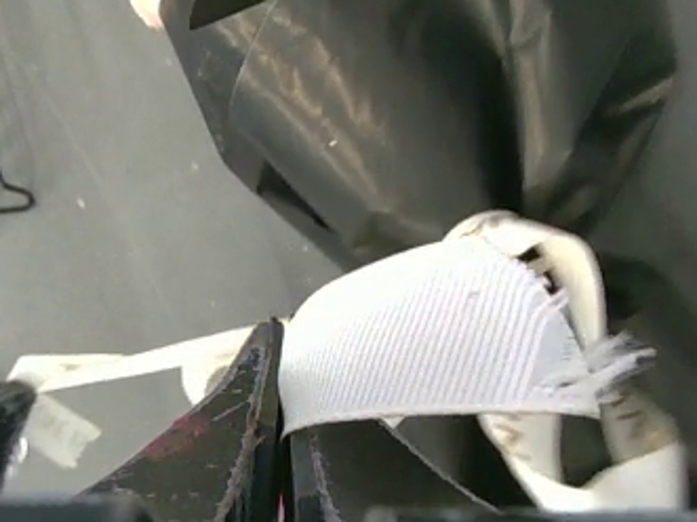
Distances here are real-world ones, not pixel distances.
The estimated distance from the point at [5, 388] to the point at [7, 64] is 31.1 cm.
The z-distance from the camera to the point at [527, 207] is 28.2 cm.
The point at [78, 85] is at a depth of 52.5 cm.
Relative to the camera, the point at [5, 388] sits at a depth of 35.5 cm.
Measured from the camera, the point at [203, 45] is 34.7 cm away.
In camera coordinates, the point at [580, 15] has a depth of 26.6 cm.
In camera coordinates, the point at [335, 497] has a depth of 7.6 cm.
